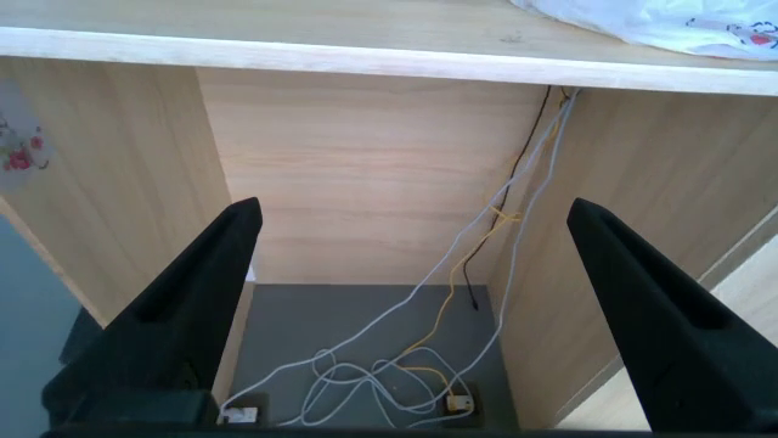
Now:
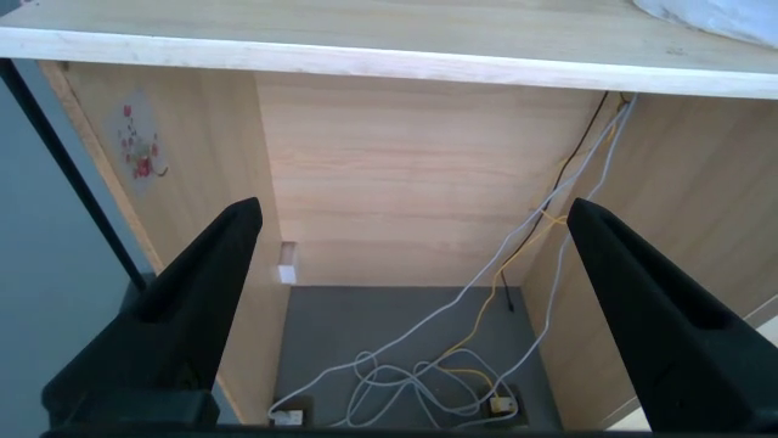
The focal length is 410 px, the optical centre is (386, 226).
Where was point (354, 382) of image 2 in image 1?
[310, 380]
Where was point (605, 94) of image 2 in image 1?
[548, 89]
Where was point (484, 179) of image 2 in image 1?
[436, 177]
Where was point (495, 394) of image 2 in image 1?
[450, 392]
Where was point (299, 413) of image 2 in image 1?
[254, 410]
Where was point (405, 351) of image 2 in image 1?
[365, 348]
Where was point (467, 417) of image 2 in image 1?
[422, 415]
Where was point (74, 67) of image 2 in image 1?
out of view
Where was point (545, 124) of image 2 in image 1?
[490, 121]
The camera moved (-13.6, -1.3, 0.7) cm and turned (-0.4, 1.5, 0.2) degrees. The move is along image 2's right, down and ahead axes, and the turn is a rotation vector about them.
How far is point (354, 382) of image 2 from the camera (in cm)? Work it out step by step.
Same point in image 1: (310, 380)
Lens distortion: small
With the camera's turn undone = (310, 380) rotated by (0.4, -1.5, -0.2) degrees = (300, 378)
Disparity in x = 300 - 354 = -54 px
Pixels from centre = 300 - 386 = -86 px
Depth = (focal length * move right - pixels from centre * move ahead) / disparity = (410 * (-13.6) - (-86) * 0.7) / (-54) = (-5576 - (-60.2)) / (-54) = -5515.8 / (-54) = 102.1 cm
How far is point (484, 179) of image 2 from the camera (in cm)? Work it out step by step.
Same point in image 1: (436, 177)
Lens distortion: small
With the camera's turn undone = (436, 177) rotated by (0.4, -1.5, -0.2) degrees = (425, 174)
Disparity in x = 425 - 484 = -59 px
Pixels from centre = 425 - 386 = 39 px
Depth = (focal length * move right - pixels from centre * move ahead) / disparity = (410 * (-13.6) - 39 * 0.7) / (-59) = (-5576 - 27.3) / (-59) = -5603.3 / (-59) = 95.0 cm
